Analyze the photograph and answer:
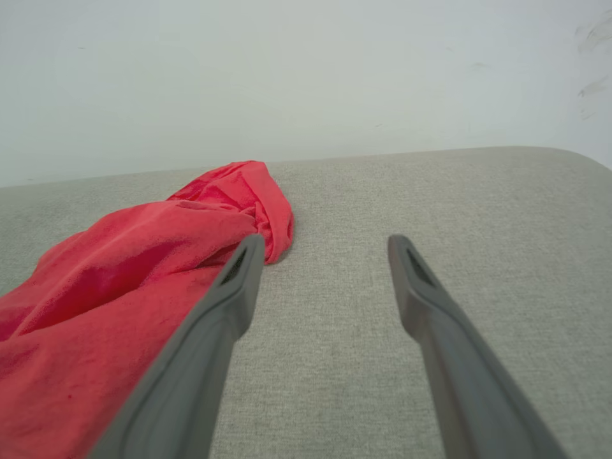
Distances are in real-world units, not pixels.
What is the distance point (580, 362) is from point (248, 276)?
21.5 cm

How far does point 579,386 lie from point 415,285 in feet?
0.565

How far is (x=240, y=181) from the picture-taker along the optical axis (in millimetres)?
315

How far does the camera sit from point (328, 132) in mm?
567

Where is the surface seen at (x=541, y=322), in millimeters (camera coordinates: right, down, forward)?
(158, 63, 199)

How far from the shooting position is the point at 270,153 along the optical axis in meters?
0.598

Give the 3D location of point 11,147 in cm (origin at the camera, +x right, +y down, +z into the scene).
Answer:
(-59.4, -16.5, 62.8)

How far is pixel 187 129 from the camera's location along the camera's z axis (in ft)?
1.906

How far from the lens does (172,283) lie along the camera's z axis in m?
0.203

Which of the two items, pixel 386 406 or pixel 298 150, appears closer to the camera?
pixel 386 406

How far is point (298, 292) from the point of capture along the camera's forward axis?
0.238m

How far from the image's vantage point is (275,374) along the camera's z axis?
0.638 feet

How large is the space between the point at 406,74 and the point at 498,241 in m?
0.358

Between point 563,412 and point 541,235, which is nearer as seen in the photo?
point 563,412

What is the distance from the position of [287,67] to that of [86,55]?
33.5 centimetres

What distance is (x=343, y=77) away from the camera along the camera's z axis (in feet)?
1.668

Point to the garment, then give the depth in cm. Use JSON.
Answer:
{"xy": [125, 267], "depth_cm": 19.7}

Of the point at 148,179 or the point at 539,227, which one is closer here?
the point at 539,227
